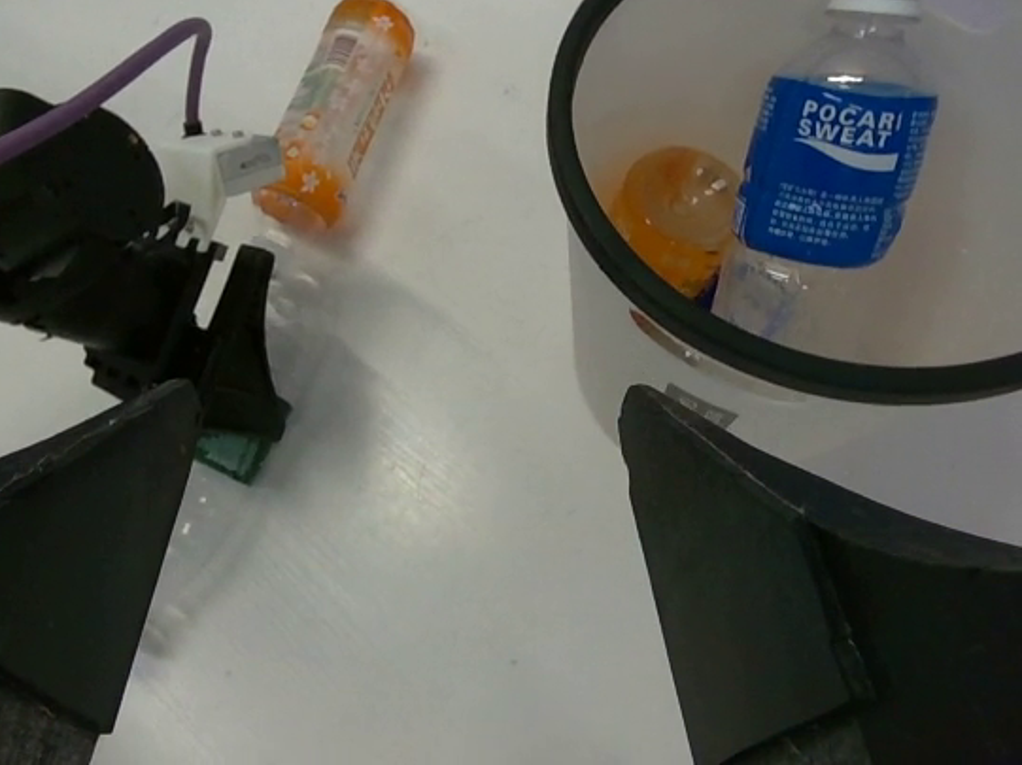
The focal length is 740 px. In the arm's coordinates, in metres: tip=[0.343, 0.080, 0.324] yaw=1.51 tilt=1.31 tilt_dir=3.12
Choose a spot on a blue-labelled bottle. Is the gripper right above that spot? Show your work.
Blue-labelled bottle: pixel (835, 155)
Where the gripper would land: (488, 562)
Gap right in the image ≈ 0.146 m
Gap up in the image ≈ 0.125 m
Image right, in the arm's axes = (cos(yaw), sin(yaw)) = (cos(1.51), sin(1.51)) = (0.061, 0.998)
Image up, in the arm's axes = (-sin(yaw), cos(yaw)) = (-0.998, 0.061)
Move = gap right * image right + gap up * image up = 0.146 * (0.061, 0.998) + 0.125 * (-0.998, 0.061) = (-0.116, 0.153) m
Goal = tip + move = (0.343, 0.080) + (-0.116, 0.153) = (0.227, 0.233) m
Length of the move = sqrt((-0.116)^2 + 0.153^2) = 0.192 m
Lined up (within 0.02 m)? 0.192 >= 0.02, so no
